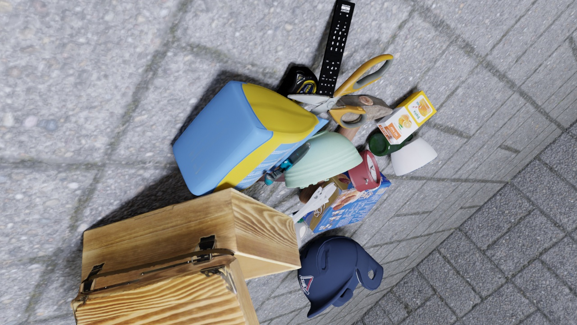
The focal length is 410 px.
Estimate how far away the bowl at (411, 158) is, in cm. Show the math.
Edges: (393, 170), (433, 147)
Real size ≈ 11.8 cm
Apparent size = √((433 - 393)² + (170 - 147)²) = 46 px
Depth = focal length × real size / apparent size = 410 × 11.8 / 46 = 105.2 cm
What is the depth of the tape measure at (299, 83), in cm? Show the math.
Edges: (277, 88), (316, 88)
Real size ≈ 6.3 cm
Apparent size = 316 - 277 = 39 px
Depth = focal length × real size / apparent size = 410 × 6.3 / 39 = 66.2 cm
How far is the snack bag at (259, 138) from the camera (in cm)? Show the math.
Edges: (190, 191), (294, 101)
Real size ≈ 21.2 cm
Apparent size = √((294 - 190)² + (191 - 101)²) = 138 px
Depth = focal length × real size / apparent size = 410 × 21.2 / 138 = 63.0 cm
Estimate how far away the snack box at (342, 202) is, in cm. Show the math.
Edges: (304, 219), (390, 182)
Real size ≈ 24.6 cm
Apparent size = √((390 - 304)² + (219 - 182)²) = 94 px
Depth = focal length × real size / apparent size = 410 × 24.6 / 94 = 107.3 cm
